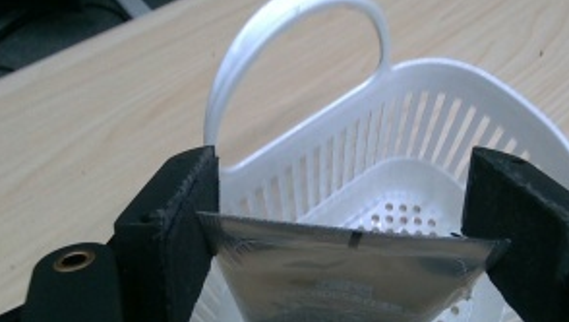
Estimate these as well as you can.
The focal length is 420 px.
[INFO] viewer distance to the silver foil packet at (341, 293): 3.1 in
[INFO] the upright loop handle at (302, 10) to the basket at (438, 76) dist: 3.6 in
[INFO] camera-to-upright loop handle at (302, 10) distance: 5.0 in
